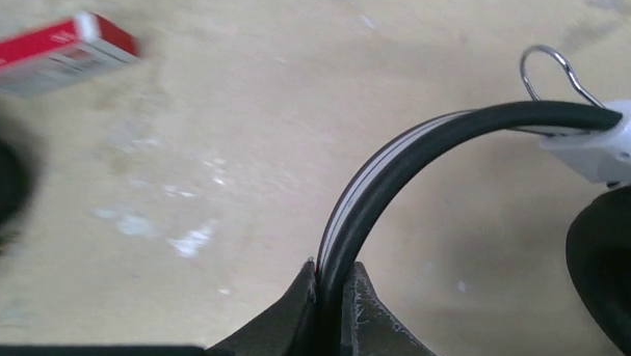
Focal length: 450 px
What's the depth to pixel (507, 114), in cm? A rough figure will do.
That's 12 cm.
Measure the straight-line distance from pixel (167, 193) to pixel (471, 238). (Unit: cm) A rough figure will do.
Best guess: 18 cm.
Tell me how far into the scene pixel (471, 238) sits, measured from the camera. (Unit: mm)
It's about 239 mm away.
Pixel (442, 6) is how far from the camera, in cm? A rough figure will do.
Roughly 24 cm from the viewpoint.
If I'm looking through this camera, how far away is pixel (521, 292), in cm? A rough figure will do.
I'd say 23 cm.
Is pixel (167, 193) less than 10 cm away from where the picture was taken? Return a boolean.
false
